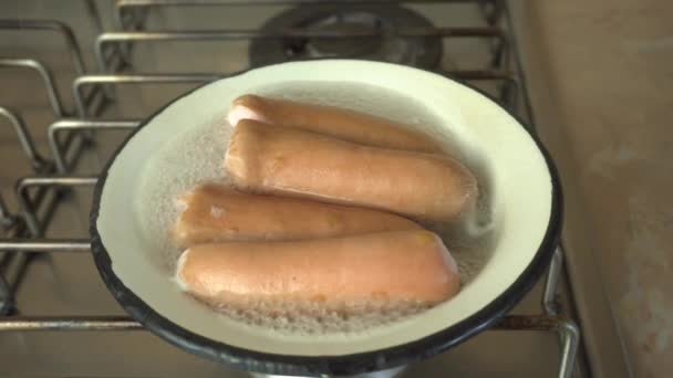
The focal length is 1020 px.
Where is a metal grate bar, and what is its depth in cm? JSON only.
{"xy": [257, 33], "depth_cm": 56.5}
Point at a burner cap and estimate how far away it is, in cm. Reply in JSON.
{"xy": [349, 45], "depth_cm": 59.1}
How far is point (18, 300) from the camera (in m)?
0.480
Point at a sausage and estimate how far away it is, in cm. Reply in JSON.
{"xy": [322, 270], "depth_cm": 38.5}
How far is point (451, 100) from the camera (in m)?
0.450
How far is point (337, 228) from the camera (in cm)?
40.2
